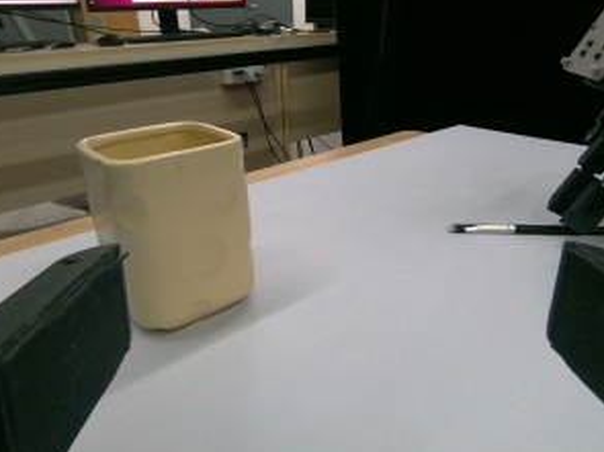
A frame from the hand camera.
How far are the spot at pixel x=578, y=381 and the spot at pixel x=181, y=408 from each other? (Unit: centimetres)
19.9 cm
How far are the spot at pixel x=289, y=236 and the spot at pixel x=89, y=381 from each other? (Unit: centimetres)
31.8 cm
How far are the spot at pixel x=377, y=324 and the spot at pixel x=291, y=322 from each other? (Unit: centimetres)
5.3 cm
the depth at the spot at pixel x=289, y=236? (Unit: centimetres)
39.0 cm
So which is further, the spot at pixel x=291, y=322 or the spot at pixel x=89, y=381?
The spot at pixel x=291, y=322
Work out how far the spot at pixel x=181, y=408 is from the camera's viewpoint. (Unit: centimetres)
21.6 cm
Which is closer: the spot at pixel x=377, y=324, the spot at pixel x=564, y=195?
The spot at pixel x=377, y=324
